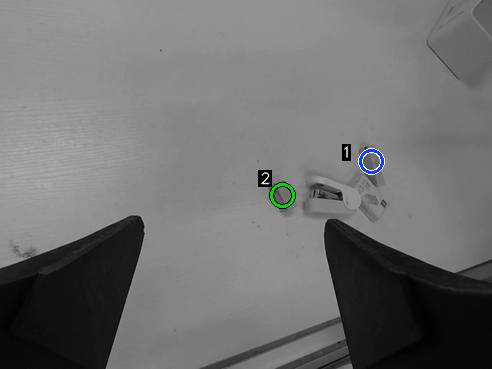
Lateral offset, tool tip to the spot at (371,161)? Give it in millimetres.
167 mm right.

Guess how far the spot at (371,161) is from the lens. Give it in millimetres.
377 mm.

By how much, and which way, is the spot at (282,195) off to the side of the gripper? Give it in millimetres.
48 mm right.

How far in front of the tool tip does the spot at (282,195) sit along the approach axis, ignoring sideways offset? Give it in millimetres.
119 mm.

